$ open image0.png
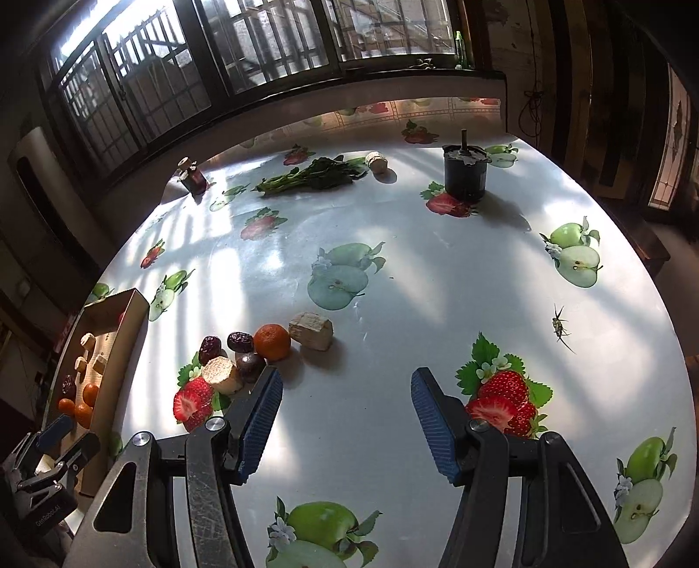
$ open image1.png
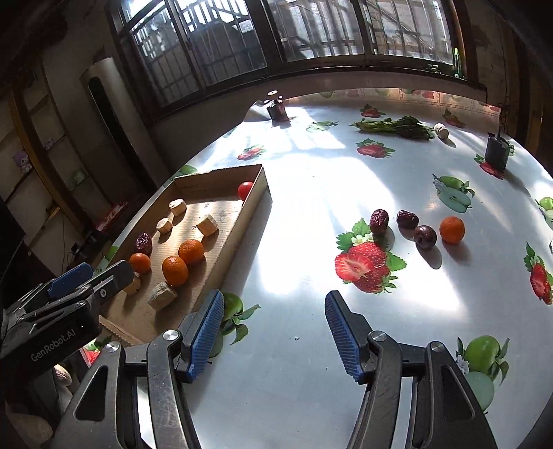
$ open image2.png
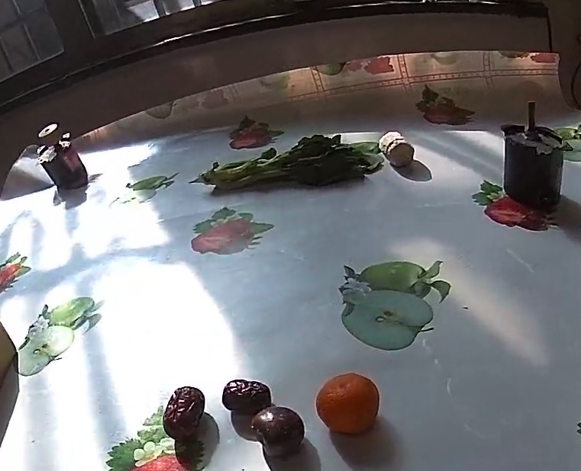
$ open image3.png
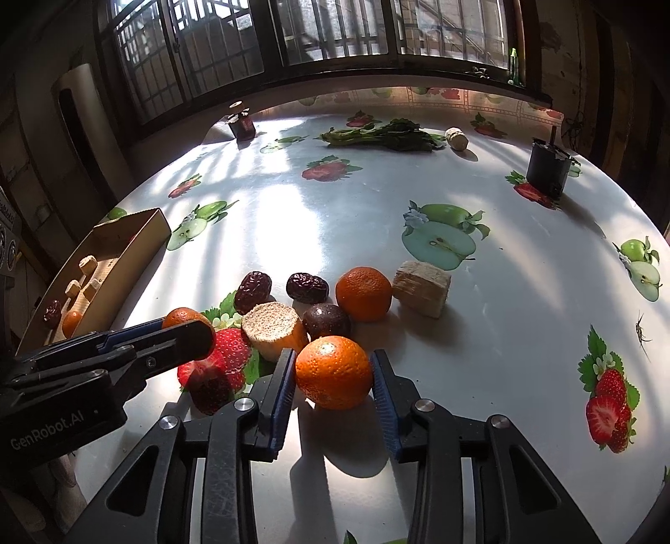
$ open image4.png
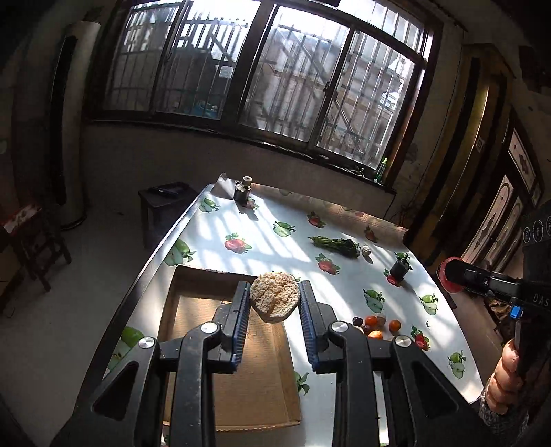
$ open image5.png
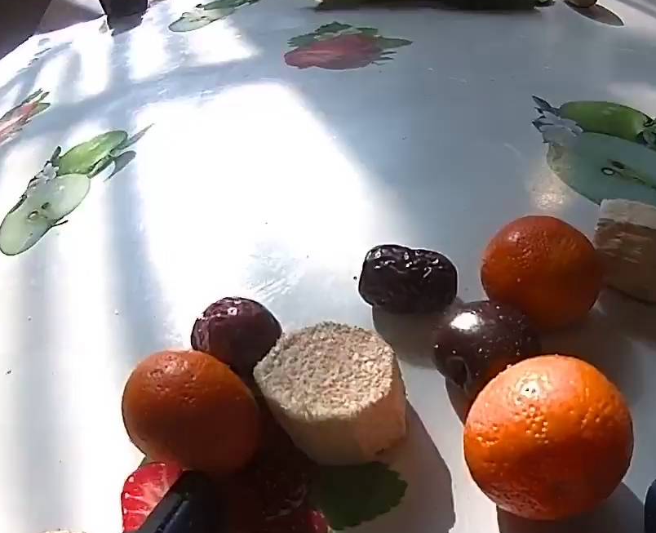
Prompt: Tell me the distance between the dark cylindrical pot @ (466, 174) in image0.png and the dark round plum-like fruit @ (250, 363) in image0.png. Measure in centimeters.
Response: 31.9 cm

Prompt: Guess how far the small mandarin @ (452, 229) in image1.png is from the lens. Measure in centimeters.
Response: 16.6 cm

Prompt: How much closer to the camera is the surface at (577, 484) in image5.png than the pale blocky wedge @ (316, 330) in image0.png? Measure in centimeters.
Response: 12.9 cm

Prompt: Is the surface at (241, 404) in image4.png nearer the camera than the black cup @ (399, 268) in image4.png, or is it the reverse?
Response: the surface at (241, 404) in image4.png

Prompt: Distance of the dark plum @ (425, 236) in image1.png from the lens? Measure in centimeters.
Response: 17.6 cm

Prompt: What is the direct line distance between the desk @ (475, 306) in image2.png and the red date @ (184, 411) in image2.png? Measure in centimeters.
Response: 19.8 cm

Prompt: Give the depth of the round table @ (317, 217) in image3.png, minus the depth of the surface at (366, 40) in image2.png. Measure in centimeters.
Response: -99.1 cm

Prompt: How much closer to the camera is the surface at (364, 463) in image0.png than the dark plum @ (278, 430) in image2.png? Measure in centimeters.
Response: 5.4 cm

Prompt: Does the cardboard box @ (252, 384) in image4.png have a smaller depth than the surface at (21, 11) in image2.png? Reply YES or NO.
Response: YES

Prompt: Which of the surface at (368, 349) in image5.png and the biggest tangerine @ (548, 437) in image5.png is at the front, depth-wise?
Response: the biggest tangerine @ (548, 437) in image5.png

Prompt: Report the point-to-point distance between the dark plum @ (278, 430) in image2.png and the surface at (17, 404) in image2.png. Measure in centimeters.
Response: 20.3 cm

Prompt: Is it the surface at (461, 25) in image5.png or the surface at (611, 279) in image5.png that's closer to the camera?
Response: the surface at (611, 279) in image5.png

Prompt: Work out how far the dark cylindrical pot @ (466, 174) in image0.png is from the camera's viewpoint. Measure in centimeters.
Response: 28.3 cm

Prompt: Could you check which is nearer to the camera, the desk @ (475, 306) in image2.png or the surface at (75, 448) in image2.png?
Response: the surface at (75, 448) in image2.png

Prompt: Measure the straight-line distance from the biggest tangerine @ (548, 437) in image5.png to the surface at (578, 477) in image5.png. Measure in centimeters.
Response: 1.1 cm

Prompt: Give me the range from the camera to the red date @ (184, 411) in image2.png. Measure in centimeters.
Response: 23.3 cm

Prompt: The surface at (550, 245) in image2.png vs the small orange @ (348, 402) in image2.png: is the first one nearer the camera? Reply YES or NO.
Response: NO

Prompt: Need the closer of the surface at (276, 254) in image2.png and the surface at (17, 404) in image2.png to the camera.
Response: the surface at (17, 404) in image2.png

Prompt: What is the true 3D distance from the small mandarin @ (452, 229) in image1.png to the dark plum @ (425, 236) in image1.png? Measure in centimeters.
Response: 3.7 cm

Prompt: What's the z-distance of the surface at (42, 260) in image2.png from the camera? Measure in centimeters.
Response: 46.6 cm

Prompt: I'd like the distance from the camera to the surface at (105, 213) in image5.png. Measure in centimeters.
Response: 20.7 cm

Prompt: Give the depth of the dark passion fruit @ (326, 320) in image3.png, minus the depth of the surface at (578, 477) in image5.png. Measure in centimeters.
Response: 5.6 cm

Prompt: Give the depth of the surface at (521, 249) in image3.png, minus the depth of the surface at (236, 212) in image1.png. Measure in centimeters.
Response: -14.1 cm

